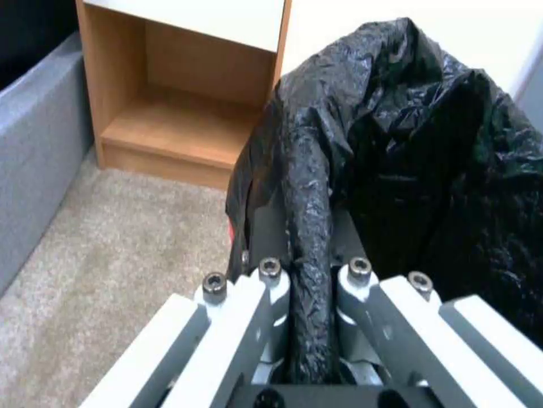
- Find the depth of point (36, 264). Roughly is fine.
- 460 millimeters
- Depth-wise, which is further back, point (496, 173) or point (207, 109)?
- Point (207, 109)
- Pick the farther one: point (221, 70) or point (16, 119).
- Point (221, 70)
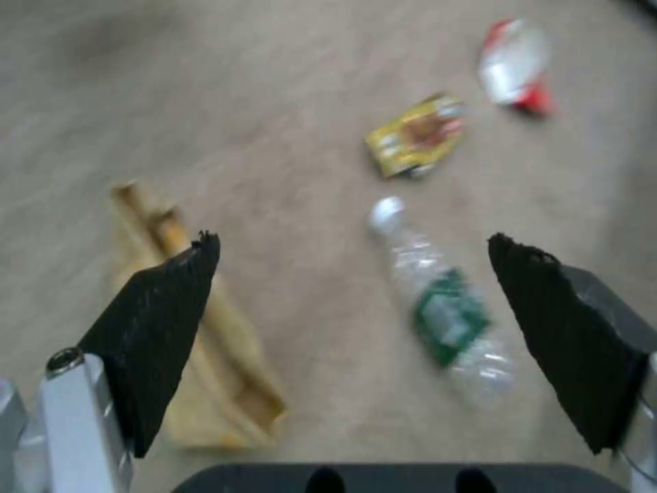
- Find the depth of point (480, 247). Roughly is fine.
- 433 millimeters
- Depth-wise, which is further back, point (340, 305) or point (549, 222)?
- Point (549, 222)
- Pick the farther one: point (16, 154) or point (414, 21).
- Point (414, 21)
